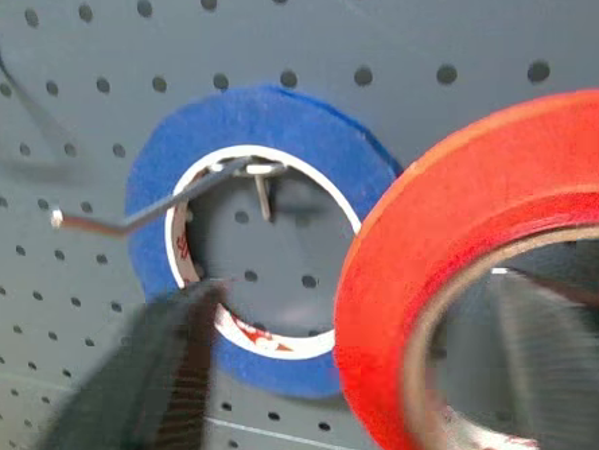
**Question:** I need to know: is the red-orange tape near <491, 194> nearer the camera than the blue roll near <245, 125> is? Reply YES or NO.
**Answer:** YES

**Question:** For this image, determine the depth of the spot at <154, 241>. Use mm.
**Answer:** About 203 mm.

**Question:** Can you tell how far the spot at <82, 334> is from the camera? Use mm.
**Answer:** Close to 258 mm.

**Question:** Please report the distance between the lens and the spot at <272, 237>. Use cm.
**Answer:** 19.2 cm, roughly.

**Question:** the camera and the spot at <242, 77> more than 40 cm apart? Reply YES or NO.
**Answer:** NO

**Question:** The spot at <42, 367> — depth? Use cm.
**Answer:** 28.2 cm or so.

